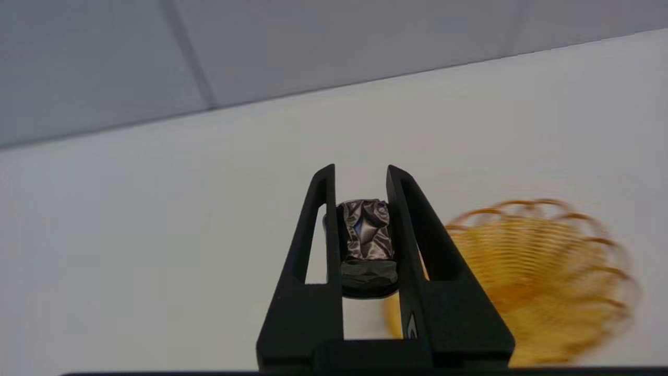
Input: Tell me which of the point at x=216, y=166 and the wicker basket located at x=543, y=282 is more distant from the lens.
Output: The point at x=216, y=166
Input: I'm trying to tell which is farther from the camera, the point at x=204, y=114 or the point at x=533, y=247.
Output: The point at x=204, y=114
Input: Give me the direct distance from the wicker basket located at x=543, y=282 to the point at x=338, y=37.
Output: 0.34 m
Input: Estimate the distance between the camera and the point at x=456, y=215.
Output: 0.33 m
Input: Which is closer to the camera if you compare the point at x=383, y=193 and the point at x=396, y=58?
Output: The point at x=383, y=193
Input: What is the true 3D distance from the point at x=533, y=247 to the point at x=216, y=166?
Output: 0.33 m
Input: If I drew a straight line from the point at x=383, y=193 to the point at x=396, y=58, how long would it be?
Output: 0.20 m
